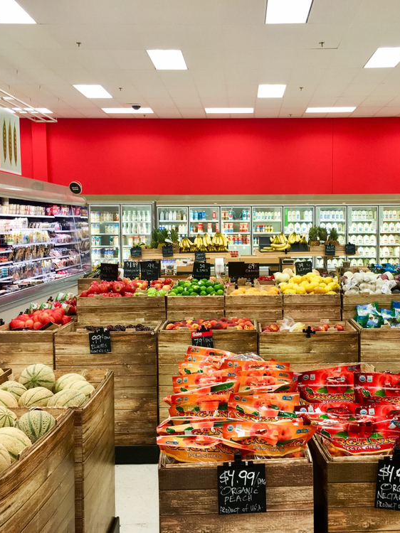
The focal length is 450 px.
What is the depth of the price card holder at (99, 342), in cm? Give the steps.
Edges: (100, 327), (100, 353)
Real size ≈ 18.1 cm
Size in pixels = 353 - 327 = 26 px
Depth = focal length * real size / size in pixels = 450 * 18.1 / 26 = 313.3 cm
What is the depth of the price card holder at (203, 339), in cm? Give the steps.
Edges: (191, 338), (212, 338)
Real size ≈ 15.1 cm
Size in pixels = 212 - 191 = 21 px
Depth = focal length * real size / size in pixels = 450 * 15.1 / 21 = 323.6 cm
